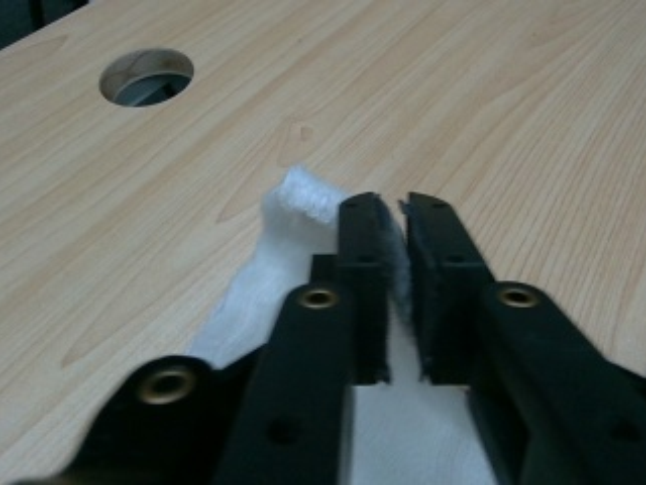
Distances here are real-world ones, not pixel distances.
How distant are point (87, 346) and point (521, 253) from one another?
16.9 centimetres

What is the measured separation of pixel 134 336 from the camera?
16.5cm

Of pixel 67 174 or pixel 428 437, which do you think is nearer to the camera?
pixel 428 437

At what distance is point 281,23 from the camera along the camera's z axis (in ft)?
0.88

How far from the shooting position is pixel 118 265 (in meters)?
0.18

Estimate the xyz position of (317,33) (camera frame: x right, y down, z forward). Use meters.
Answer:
(-0.003, -0.125, 0.262)

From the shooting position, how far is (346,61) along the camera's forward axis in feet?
0.81

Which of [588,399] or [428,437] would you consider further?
[428,437]

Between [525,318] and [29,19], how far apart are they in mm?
1848

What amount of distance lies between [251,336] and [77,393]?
6.0 cm

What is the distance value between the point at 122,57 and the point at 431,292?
0.25 meters

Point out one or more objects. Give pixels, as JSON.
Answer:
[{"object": "towel", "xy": [287, 203]}]

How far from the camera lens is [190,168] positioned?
20.8 cm

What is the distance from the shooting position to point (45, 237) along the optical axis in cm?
19.1

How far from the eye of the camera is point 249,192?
198mm

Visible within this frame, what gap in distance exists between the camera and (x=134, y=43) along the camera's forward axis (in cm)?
26.3

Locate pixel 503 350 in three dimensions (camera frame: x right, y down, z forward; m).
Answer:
(0.027, 0.016, 0.064)
